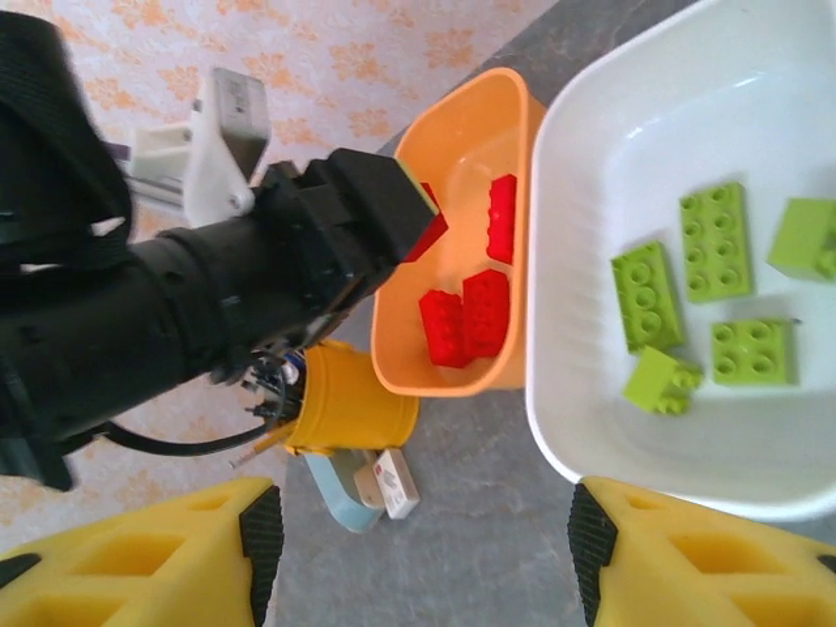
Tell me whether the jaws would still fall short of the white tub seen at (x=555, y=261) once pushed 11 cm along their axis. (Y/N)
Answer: Y
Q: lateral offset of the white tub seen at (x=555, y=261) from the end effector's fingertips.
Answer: right: 8.3 cm
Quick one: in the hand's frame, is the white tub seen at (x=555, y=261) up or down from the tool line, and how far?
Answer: down: 4.1 cm
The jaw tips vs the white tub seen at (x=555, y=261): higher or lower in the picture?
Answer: lower
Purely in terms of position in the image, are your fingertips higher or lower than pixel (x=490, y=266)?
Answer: lower
